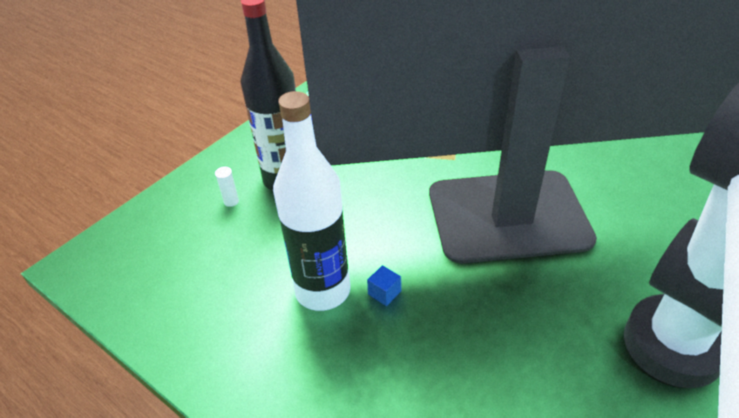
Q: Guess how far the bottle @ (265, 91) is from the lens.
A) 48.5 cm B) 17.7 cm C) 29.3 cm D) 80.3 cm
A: D
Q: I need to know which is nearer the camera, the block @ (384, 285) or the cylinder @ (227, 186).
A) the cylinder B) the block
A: B
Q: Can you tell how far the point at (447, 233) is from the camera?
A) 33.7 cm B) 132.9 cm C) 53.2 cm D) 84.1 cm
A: D
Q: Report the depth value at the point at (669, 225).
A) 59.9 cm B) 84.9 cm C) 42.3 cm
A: B
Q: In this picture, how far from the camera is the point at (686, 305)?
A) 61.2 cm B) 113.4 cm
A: A
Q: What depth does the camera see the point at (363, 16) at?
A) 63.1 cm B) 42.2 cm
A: A
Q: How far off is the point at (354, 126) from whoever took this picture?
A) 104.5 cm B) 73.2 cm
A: B
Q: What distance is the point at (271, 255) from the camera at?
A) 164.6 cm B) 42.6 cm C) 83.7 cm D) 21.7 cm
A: C
